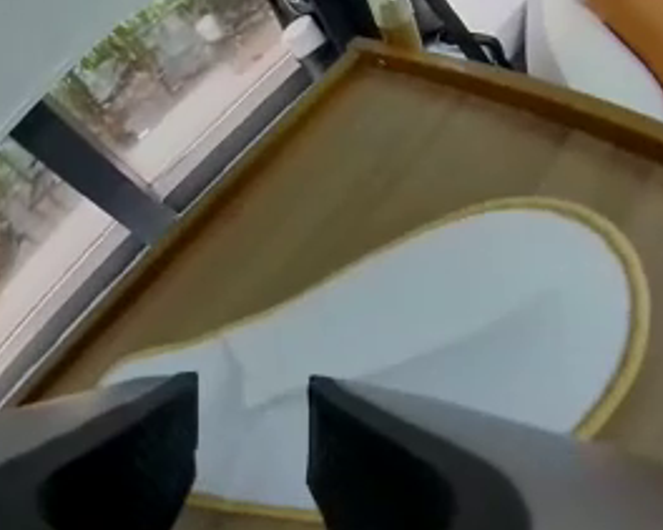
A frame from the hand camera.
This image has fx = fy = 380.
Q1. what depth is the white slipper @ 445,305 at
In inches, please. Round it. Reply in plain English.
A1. That's 6 inches.

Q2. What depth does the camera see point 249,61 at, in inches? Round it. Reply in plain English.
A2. Somewhere near 32 inches.

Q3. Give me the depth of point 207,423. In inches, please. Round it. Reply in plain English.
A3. It's 7 inches away.

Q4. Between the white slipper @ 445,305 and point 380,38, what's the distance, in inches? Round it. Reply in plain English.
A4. They're about 22 inches apart.

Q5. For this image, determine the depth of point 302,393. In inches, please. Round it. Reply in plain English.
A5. 7 inches or so.

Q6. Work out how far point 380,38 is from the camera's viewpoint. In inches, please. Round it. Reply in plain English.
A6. Point 380,38 sits about 22 inches away.

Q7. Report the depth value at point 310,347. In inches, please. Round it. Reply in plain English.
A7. It's 7 inches away.

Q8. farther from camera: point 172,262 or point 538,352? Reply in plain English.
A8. point 172,262

